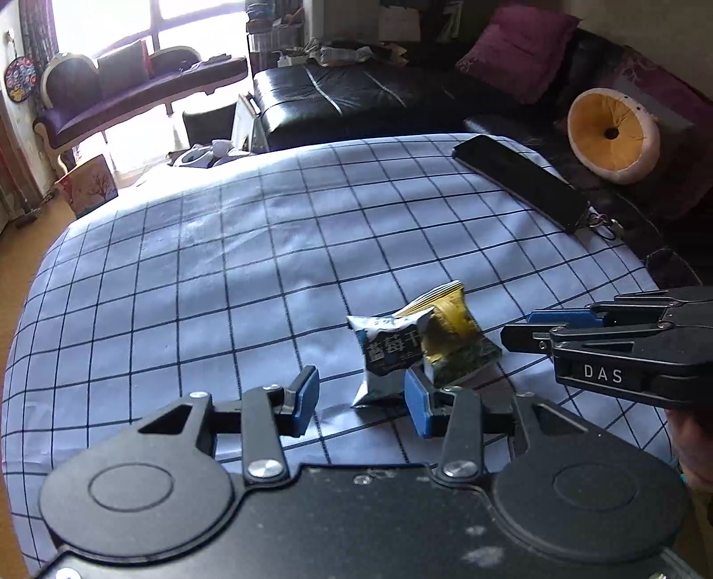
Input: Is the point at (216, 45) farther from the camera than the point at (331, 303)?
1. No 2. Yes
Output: 2
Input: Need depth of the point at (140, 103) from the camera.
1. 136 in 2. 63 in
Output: 2
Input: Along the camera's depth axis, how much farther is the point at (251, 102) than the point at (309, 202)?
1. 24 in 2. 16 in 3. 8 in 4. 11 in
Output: 2
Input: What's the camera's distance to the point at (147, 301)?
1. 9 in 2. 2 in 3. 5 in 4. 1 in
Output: 1
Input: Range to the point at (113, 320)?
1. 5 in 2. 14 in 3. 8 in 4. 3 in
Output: 3
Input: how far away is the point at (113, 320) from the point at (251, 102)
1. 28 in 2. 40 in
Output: 1
